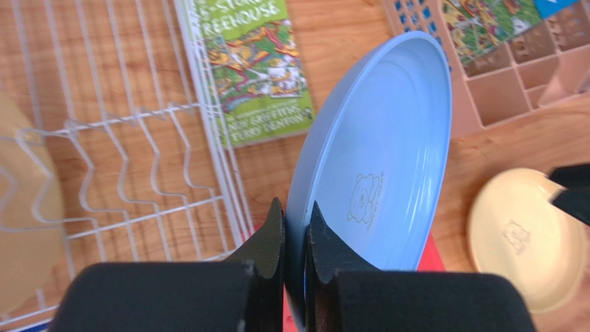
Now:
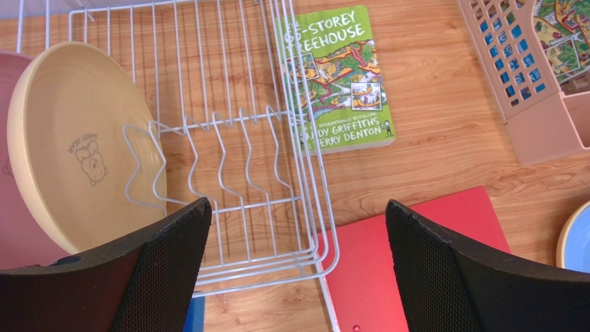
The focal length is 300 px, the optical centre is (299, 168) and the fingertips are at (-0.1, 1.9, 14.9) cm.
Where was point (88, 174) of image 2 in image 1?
out of view
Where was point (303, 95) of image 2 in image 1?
[216, 83]
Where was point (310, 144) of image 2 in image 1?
[228, 137]
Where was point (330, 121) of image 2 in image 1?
[248, 111]
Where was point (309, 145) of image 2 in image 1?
[228, 138]
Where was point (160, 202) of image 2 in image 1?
[51, 224]
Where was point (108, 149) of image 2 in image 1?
out of view
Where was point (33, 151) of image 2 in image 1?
out of view
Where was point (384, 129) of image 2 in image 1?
[305, 117]
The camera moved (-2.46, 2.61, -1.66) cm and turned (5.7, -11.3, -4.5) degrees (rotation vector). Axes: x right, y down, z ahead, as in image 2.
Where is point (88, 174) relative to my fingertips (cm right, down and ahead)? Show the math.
In image 1: out of view, so can't triangulate
Depth ~ 25.8 cm
Right of the camera ~ -18.3 cm
Down from the camera ~ 0.5 cm
From the fingertips = (right, down, depth) - fingertips = (-18.3, 0.5, 25.8) - (-0.1, 1.9, 14.9) = (-18.2, -1.4, 10.9) cm
Would the fingertips close on that exact spot? no
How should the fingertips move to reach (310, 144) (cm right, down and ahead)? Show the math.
In image 1: (228, 137)
Lens distortion: small
Corrected for the turn = (228, 137) rotated by (-5.7, 11.3, 4.5) degrees = (290, 164)
Shift in x = 290 - 310 = -20 px
Pixels from centre = 290 - 299 = -9 px
Depth = (focal length * move right - pixels from centre * move ahead) / shift = (300 * (-2.46) - (-9) * (-1.66)) / (-20) = (-738 - 14.94) / (-20) = -752.94 / (-20) = 37.6 cm
Right of the camera = (x - centre x) * depth / focal length = (310 - 299) * 37.6 / 300 = 1.4 cm
Down from the camera = (y - centre y) * depth / focal length = (144 - 168) * 37.6 / 300 = -3.0 cm
From the fingertips = (right, down, depth) - fingertips = (1.4, -3.0, 37.6) - (-0.1, 1.9, 14.9) = (1.5, -4.9, 22.7) cm
Would the fingertips close on that exact spot? no
